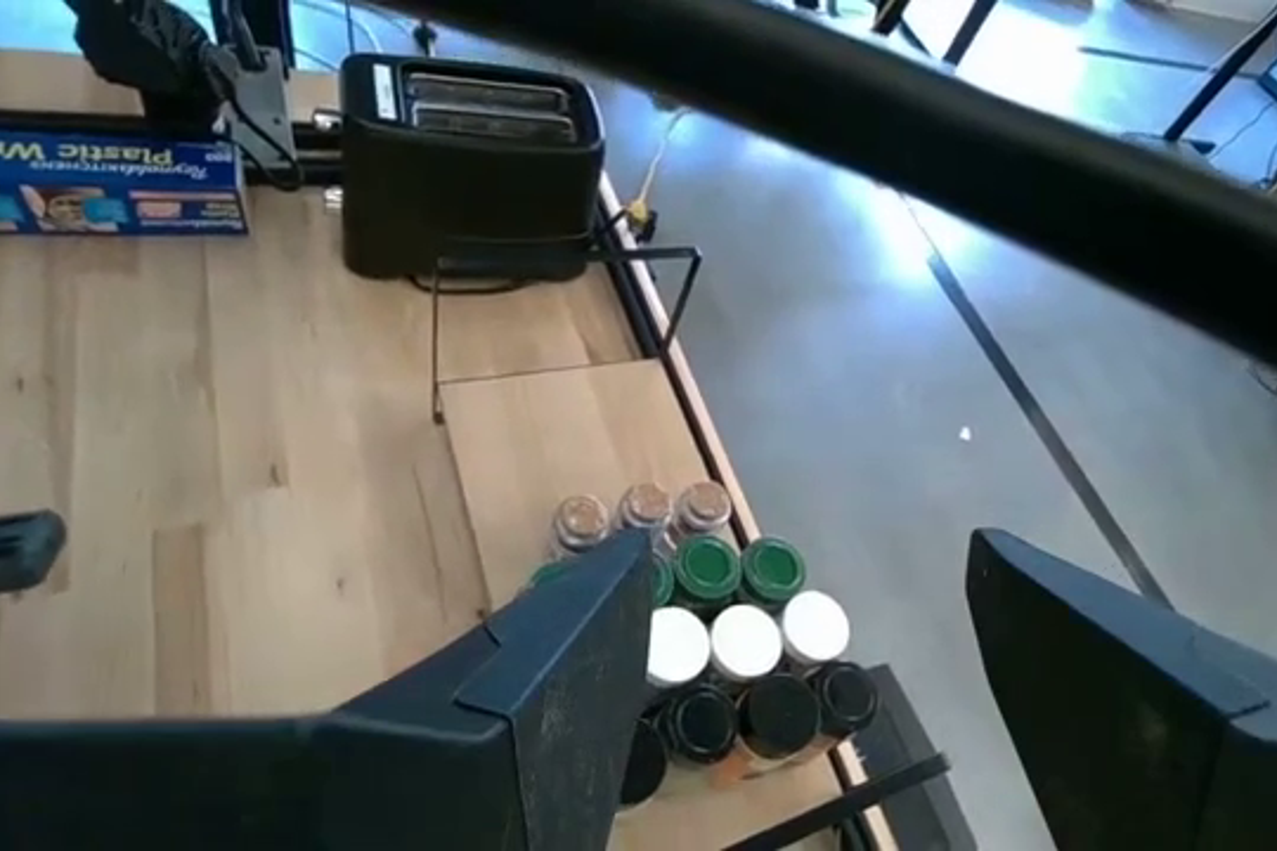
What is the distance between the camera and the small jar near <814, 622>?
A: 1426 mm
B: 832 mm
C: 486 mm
C
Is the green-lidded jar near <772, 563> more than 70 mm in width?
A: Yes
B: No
B
